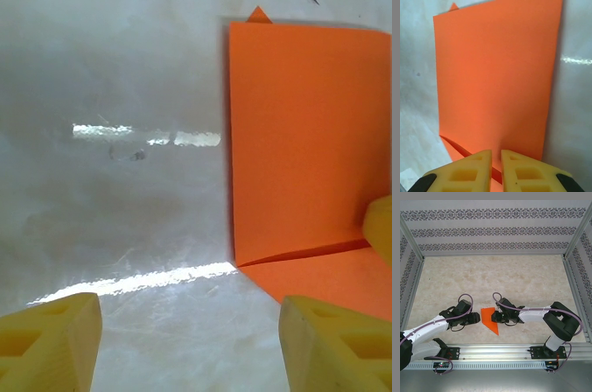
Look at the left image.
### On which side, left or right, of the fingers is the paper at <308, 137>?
right

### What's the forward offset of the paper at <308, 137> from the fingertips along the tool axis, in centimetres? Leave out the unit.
8.1

